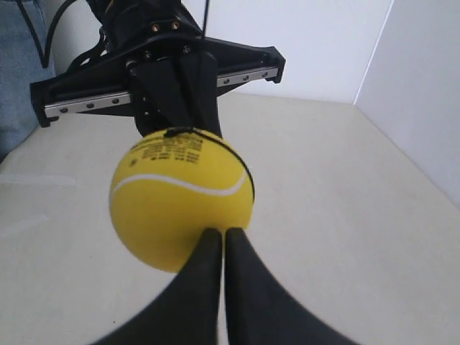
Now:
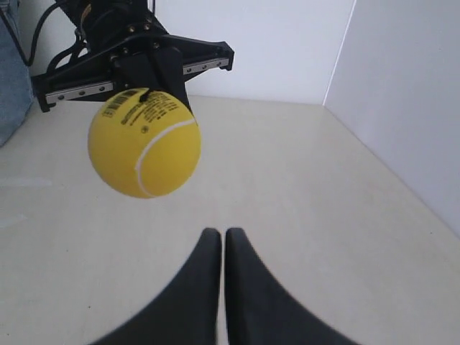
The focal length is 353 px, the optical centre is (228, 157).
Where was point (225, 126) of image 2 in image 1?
[251, 125]
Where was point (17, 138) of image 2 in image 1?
[40, 132]
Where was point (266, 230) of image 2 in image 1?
[298, 241]
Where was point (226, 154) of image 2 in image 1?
[254, 156]
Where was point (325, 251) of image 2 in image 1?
[363, 268]
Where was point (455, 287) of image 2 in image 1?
out of view
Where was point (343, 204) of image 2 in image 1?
[380, 215]
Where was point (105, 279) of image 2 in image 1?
[129, 291]
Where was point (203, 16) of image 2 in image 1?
[232, 9]
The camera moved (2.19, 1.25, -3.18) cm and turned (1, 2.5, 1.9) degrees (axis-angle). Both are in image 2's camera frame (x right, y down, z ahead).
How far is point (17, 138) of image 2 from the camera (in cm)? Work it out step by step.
Same point in image 1: (40, 132)
Lens distortion: small
Without the rotation = (40, 132) rotated by (-1, -2.5, -1.9) degrees = (19, 144)
Parallax in y = 144 - 138 = 6 px, too small to triangulate
Depth by eye ≈ 60.1 cm
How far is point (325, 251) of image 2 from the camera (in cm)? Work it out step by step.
Same point in image 1: (363, 268)
Lens distortion: small
Without the rotation = (363, 268) rotated by (-1, -2.5, -1.9) degrees = (350, 269)
Parallax in x = 350 - 325 = 25 px
Pixels from centre = 350 - 228 = 122 px
Depth = (focal length · move right - pixels from centre · move ahead) / parallax = (353 · 2.19 - 122 · (-3.18)) / 25 = (773.07 - (-387.96)) / 25 = 1161.03 / 25 = 46.4 cm
